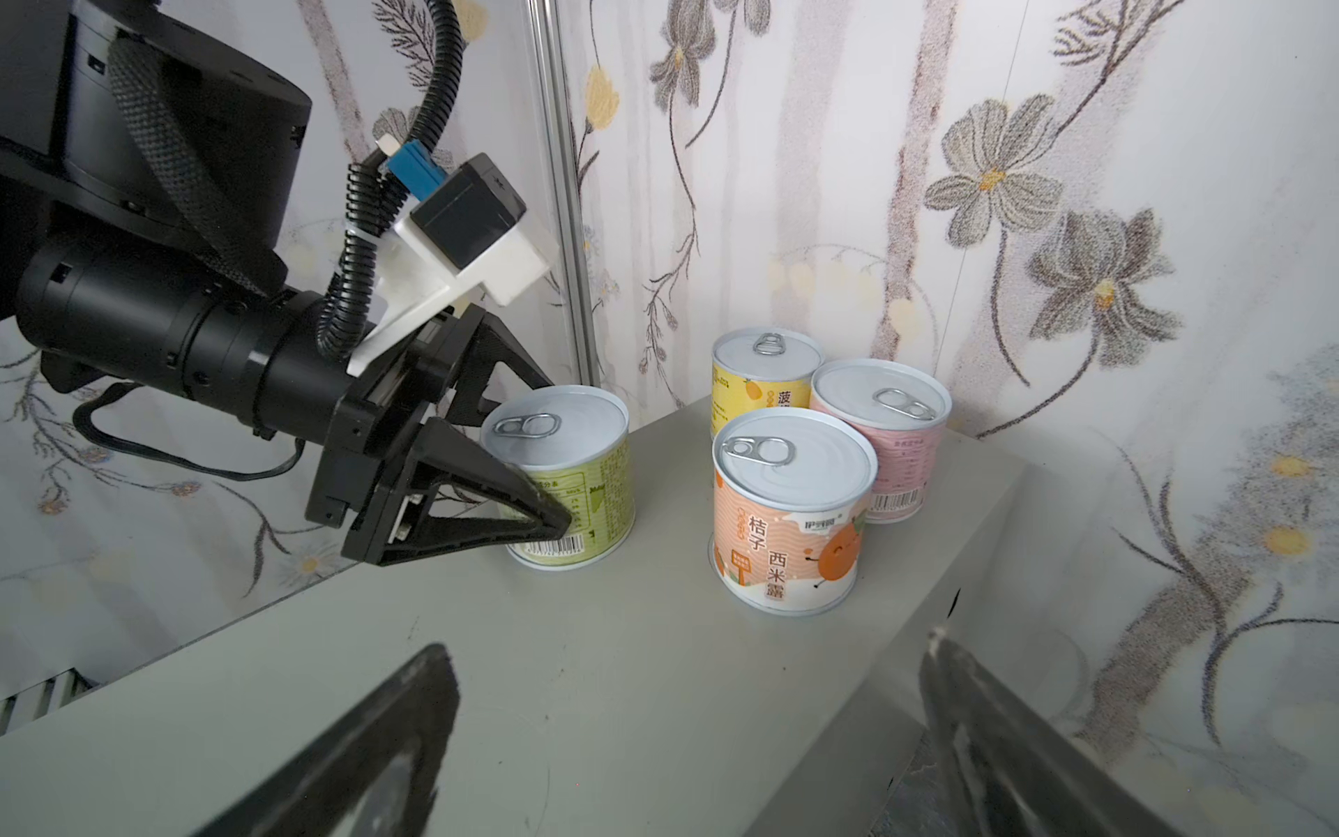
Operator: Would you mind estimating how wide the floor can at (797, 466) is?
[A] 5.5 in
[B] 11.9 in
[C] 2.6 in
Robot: [C]
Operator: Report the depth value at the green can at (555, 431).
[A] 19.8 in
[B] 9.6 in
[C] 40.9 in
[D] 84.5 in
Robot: [B]
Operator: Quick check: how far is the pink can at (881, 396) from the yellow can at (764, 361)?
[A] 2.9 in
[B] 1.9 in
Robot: [A]
